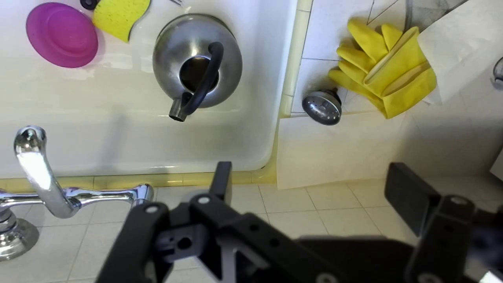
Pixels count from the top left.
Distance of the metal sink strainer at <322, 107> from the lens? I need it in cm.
Its depth is about 54.9 centimetres.

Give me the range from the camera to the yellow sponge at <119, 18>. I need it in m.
Approximately 0.575 metres.

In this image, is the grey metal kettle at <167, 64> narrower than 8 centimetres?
no

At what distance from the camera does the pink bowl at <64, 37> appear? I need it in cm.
The pink bowl at <64, 37> sits about 59.1 centimetres away.

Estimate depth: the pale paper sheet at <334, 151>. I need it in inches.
About 25.8 inches.

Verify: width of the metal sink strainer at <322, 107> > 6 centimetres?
yes

